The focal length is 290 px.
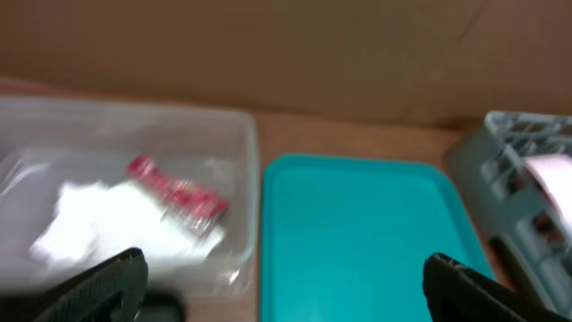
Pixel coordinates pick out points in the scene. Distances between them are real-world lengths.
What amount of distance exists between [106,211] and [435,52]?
1.639 ft

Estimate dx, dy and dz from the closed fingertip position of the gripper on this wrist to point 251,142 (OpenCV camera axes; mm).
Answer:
(-39, -56, 236)

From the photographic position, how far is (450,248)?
409 millimetres

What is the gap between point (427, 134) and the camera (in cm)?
55.3

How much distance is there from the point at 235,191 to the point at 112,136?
17.0 centimetres

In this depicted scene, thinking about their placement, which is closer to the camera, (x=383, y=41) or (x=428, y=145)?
(x=383, y=41)

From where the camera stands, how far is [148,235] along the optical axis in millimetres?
332

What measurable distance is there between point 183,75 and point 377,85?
1.046ft

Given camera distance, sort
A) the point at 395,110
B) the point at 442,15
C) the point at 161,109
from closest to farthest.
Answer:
the point at 161,109 < the point at 442,15 < the point at 395,110

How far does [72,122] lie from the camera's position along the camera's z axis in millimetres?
338

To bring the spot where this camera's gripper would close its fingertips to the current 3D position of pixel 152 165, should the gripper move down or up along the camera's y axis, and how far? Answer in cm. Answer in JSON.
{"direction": "up", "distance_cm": 2.9}

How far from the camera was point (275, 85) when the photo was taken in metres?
0.48

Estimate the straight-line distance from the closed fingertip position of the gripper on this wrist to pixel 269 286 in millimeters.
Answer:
265

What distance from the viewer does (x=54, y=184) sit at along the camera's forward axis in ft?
1.20

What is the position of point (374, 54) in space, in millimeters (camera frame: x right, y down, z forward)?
(134, -163, 437)

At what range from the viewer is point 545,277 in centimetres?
35.2

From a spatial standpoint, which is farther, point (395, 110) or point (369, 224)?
point (395, 110)

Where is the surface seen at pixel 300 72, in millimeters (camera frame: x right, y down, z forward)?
(23, -143, 463)

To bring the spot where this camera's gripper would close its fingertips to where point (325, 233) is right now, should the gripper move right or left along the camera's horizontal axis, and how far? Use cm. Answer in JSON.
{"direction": "right", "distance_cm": 5.4}

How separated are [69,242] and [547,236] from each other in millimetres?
562

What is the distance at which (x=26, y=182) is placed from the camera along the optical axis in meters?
0.36

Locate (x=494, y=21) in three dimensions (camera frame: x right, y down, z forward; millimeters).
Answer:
(288, -195, 398)

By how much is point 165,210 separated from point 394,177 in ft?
1.13

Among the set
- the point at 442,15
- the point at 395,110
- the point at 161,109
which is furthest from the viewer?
the point at 395,110

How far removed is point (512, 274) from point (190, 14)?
568mm

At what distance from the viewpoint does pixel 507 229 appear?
1.312ft

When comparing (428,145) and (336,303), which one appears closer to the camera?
(336,303)
